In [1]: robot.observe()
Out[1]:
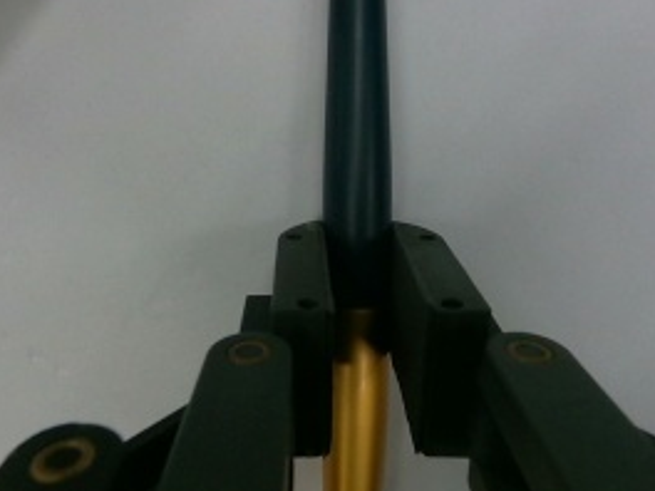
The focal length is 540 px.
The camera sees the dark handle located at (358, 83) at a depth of 0.09 m.
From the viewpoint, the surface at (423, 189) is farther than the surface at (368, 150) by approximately 0.02 m.
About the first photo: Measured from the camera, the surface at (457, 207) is 0.11 m away.
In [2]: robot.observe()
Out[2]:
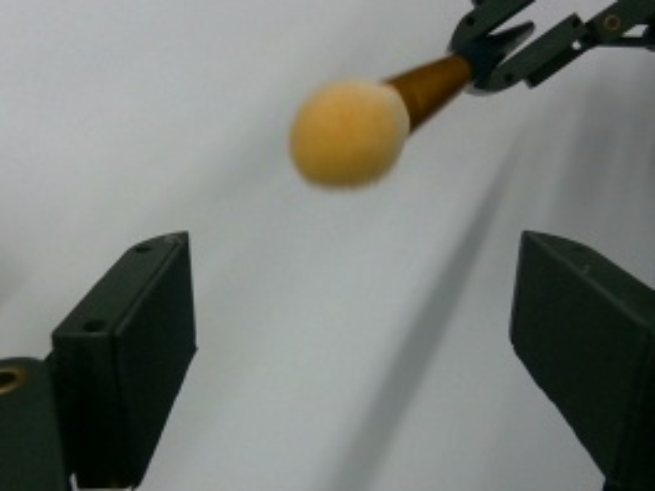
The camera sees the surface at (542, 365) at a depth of 0.09 m.
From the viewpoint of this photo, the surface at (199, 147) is 0.29 m away.
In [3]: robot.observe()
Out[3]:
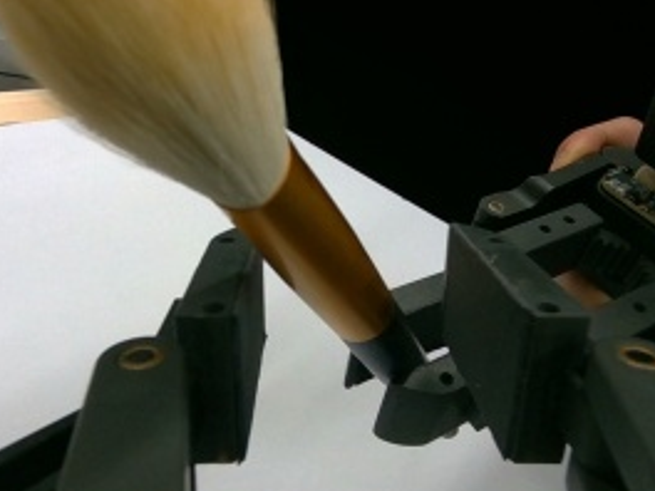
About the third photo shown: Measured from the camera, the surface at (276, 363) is 0.31 m away.
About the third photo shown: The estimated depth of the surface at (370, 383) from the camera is 0.32 m.
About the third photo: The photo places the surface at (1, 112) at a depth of 0.47 m.
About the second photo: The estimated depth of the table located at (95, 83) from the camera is 0.31 m.
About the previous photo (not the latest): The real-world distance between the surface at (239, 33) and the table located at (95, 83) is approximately 0.10 m.
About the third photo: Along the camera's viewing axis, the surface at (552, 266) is 0.17 m out.
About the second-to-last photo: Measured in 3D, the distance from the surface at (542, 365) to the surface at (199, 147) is 0.24 m.
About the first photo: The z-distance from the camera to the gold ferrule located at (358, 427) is 0.09 m.
